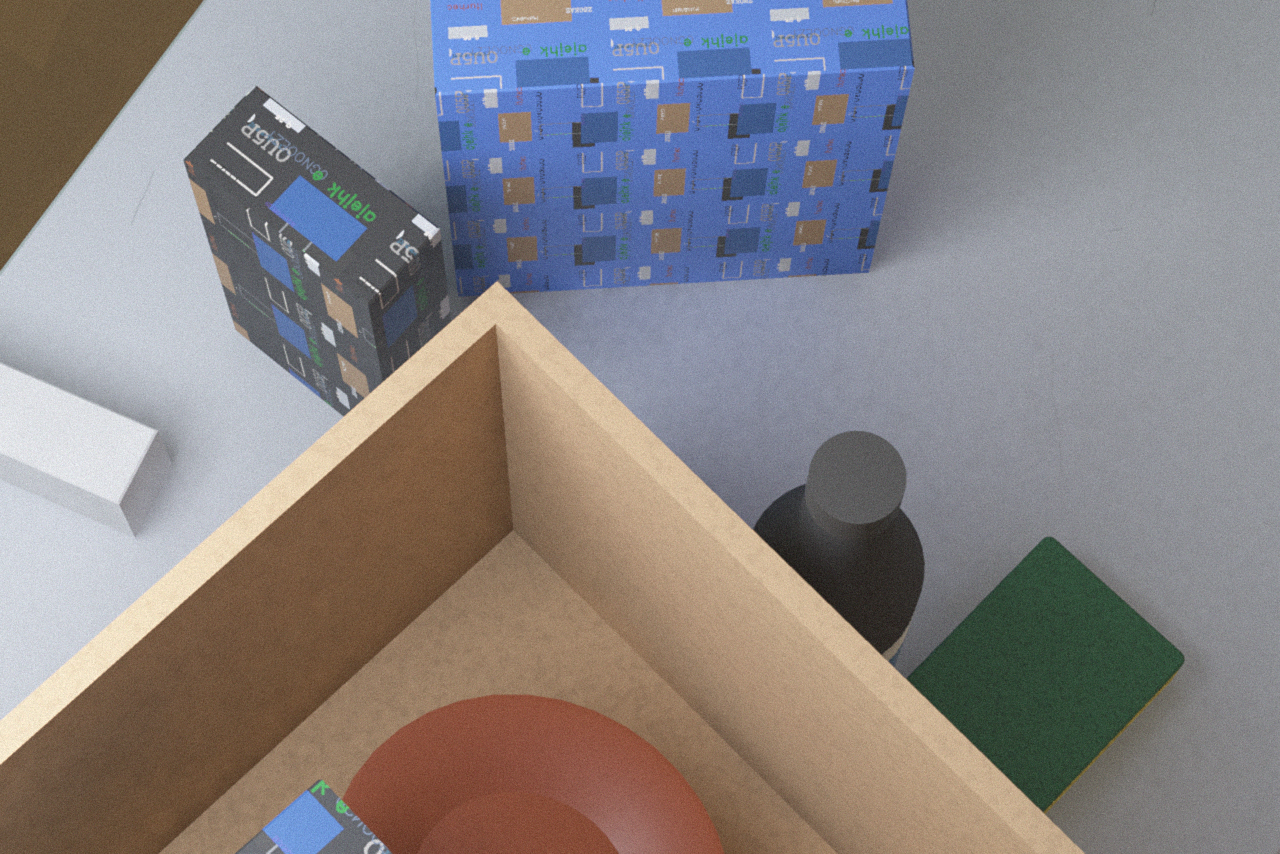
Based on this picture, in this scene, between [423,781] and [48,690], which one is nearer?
[48,690]

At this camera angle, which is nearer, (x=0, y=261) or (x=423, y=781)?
(x=423, y=781)

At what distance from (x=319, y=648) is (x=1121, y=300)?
1.148ft

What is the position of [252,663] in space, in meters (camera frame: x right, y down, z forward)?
(-0.131, 0.080, 1.034)

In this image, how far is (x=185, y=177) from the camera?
1.215 m

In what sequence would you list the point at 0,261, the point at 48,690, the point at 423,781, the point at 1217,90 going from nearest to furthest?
the point at 48,690 → the point at 423,781 → the point at 1217,90 → the point at 0,261

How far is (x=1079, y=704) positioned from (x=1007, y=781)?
0.700 ft

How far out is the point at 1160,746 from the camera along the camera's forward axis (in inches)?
45.06

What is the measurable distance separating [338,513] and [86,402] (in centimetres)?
19.2

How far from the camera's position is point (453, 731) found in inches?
41.30

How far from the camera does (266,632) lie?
40.14 inches

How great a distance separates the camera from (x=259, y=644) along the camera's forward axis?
1.024 meters

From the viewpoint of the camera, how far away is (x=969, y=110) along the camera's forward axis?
1.230 meters

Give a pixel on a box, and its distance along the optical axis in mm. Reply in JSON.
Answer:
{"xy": [315, 252], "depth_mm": 1030}

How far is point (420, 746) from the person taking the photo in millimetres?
1043

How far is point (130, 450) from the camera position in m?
1.131

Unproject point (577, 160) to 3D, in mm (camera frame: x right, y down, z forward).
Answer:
(-22, -94, 1085)

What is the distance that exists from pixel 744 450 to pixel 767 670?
18.7 centimetres
